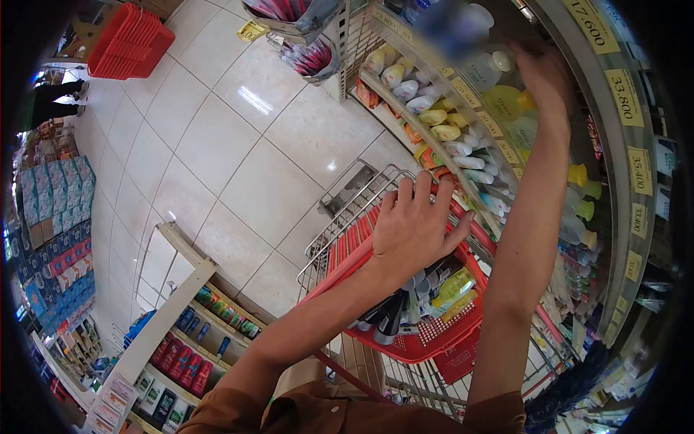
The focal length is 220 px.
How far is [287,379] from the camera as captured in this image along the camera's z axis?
0.434 m

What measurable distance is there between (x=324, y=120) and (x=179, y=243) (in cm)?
92.3

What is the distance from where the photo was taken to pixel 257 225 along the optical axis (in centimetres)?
97.6

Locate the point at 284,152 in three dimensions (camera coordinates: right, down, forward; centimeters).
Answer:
(-26.5, -28.5, 89.4)

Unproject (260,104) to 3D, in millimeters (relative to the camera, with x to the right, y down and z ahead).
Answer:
(-374, -496, 816)

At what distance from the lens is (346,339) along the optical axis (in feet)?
2.150

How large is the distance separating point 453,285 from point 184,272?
108.9cm

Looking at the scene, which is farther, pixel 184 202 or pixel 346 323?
pixel 184 202

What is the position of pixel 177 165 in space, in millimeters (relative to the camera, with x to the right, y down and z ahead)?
(-836, -270, 840)

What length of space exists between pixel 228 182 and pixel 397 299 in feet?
2.910

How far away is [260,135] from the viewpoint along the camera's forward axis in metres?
0.861

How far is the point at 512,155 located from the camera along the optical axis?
11.04 inches

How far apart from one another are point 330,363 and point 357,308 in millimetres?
153

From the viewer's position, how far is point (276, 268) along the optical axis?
105.1 cm

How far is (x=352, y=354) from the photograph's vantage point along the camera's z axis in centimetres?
60.4

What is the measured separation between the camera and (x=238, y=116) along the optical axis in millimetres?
822

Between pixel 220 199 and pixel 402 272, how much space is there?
95.7 cm

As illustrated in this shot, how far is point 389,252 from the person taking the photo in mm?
257

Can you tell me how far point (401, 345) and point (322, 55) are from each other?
698 millimetres
